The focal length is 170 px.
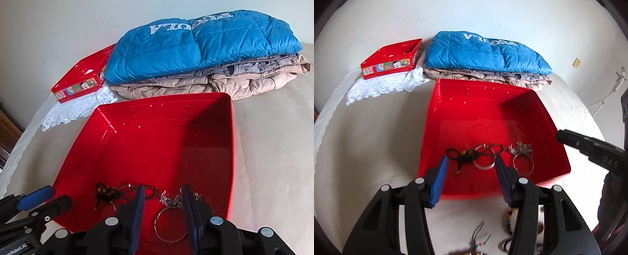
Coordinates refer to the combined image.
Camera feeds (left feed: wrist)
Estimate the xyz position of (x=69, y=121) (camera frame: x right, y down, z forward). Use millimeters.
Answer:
(-273, -24, 479)

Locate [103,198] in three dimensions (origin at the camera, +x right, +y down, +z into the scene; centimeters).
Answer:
(-9.0, 11.4, 25.0)

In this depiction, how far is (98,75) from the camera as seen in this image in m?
0.478

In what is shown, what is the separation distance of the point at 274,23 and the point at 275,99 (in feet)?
0.617

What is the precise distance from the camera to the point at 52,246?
0.049m

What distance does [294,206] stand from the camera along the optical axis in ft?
0.473

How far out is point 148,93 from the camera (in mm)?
391

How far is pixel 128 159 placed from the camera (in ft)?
0.964

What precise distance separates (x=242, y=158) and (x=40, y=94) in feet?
3.821

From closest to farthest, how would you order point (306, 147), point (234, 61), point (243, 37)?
point (306, 147) < point (243, 37) < point (234, 61)

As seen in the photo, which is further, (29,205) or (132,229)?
(29,205)

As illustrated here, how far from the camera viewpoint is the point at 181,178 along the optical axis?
23.5cm

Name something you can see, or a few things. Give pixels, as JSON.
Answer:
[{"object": "silver chain", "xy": [177, 199]}]

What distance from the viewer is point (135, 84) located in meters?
0.415

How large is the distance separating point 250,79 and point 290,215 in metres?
0.265

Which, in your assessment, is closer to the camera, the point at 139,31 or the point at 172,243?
the point at 172,243

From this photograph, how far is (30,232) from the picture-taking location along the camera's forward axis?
8.9 cm

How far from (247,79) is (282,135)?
138 millimetres
